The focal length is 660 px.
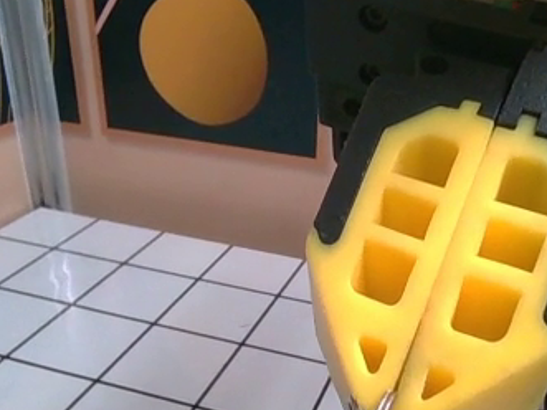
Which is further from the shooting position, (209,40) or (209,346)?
(209,40)

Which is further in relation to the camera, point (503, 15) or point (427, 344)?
point (503, 15)

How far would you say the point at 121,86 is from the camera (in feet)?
3.01

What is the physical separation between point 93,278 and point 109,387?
20.5 centimetres

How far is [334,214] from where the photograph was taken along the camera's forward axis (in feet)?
0.41

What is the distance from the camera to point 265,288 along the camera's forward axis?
763 mm

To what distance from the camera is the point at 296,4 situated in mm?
786

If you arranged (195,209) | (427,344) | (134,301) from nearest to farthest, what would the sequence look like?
1. (427,344)
2. (134,301)
3. (195,209)

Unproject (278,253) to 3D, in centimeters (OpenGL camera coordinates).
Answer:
(0.8, -6.8, -90.9)

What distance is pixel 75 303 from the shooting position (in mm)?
733

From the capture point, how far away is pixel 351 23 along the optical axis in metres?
0.15

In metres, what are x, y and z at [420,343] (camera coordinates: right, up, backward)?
(0.026, -0.024, -0.111)

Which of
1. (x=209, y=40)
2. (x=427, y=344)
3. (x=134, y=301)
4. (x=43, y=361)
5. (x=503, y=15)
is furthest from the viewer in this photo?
(x=209, y=40)

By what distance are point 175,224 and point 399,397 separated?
2.840 ft

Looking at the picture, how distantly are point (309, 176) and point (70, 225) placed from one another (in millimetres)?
328

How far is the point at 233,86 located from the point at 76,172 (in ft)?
0.97

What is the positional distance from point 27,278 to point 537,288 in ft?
2.46

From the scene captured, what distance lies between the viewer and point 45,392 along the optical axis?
596 mm

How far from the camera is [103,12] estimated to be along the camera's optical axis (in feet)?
2.91

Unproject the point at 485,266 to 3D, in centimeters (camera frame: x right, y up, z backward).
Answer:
(3.8, -1.1, -11.3)

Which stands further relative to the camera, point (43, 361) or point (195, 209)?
point (195, 209)

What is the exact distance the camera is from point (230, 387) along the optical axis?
23.61 inches

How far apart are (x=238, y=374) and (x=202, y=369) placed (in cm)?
3.5
